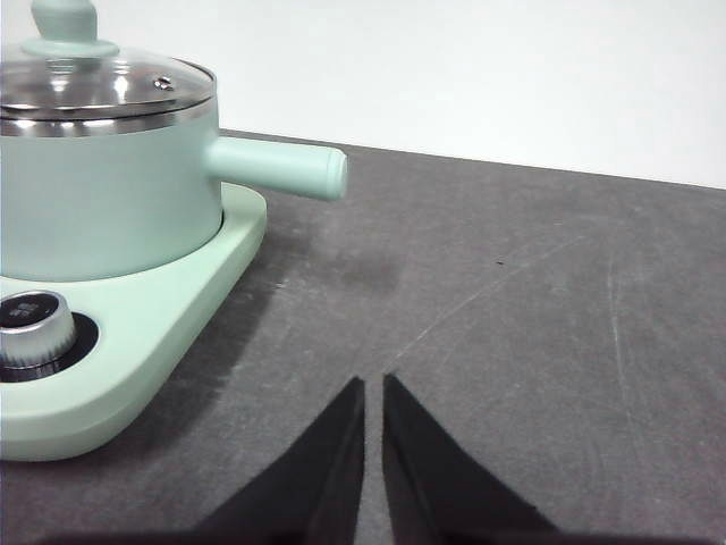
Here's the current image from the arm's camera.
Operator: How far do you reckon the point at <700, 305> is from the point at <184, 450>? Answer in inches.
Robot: 16 in
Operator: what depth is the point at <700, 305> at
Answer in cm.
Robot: 42 cm
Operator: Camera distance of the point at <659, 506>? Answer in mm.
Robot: 252 mm
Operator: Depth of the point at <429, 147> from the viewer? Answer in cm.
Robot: 71 cm
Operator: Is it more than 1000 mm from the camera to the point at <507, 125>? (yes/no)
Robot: No
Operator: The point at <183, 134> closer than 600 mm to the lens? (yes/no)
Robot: Yes
